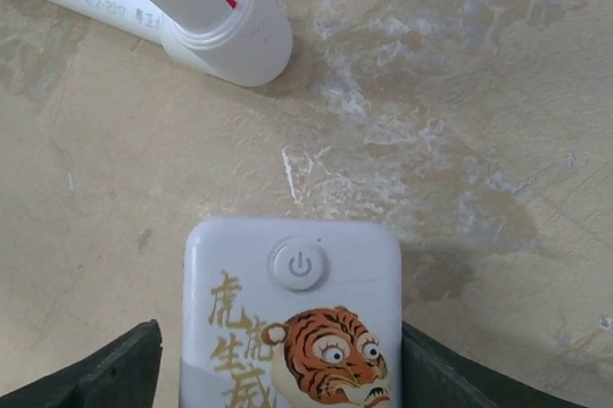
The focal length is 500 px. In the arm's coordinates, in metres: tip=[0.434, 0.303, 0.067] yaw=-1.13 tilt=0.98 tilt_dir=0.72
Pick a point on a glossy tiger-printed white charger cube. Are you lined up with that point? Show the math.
Glossy tiger-printed white charger cube: at (292, 282)
Where the gripper would land if lowered straight down: (273, 322)
Offset right in the picture ≈ 0.015 m
Offset up in the picture ≈ 0.011 m
Picture right, in the arm's axes = (cos(yaw), sin(yaw)) = (cos(-1.13), sin(-1.13)) = (0.427, -0.904)
Picture up, in the arm's axes = (-sin(yaw), cos(yaw)) = (0.904, 0.427)
Move = offset right · picture right + offset up · picture up = 0.015 · (0.427, -0.904) + 0.011 · (0.904, 0.427) = (0.016, -0.009) m
Target = tip + move = (0.434, 0.303) + (0.016, -0.009) = (0.450, 0.294) m
Length of the move = √(0.016² + (-0.009)²) = 0.018 m
Lined up (within 0.02 m)? 0.018 < 0.02, so yes
